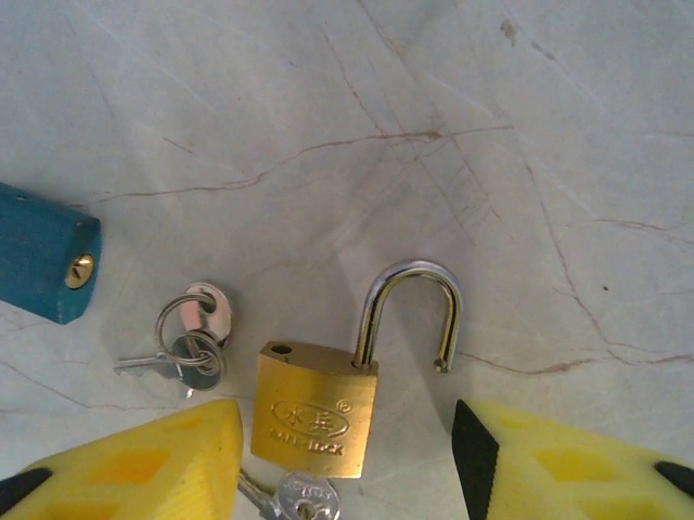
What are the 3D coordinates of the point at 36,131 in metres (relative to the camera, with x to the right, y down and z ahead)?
(-0.068, -0.029, 0.093)

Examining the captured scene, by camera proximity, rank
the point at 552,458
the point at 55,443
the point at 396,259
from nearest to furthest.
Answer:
the point at 552,458, the point at 396,259, the point at 55,443

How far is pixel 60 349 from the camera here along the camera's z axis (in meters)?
0.105

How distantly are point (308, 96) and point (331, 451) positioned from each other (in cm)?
7.0

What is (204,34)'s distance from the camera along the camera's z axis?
0.083 meters

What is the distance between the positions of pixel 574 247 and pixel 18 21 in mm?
122

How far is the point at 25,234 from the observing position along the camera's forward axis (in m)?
0.087

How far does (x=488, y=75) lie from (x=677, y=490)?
7.1 cm

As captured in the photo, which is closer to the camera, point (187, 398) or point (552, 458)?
point (552, 458)

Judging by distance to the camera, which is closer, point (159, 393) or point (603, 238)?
point (603, 238)

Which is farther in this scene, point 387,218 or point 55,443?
point 55,443

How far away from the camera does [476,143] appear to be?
3.16 inches

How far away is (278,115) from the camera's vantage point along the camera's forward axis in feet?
0.278

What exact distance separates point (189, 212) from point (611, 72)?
8.5cm

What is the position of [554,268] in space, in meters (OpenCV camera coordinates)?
(0.042, 0.001, 0.083)

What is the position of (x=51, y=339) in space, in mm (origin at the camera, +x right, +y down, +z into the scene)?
(-72, 19, 105)

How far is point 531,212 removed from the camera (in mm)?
81

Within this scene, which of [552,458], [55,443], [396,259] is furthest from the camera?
[55,443]

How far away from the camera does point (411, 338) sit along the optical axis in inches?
3.56

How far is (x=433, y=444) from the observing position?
0.095m

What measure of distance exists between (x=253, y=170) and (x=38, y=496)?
0.063 meters

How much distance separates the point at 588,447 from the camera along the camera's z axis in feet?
0.222
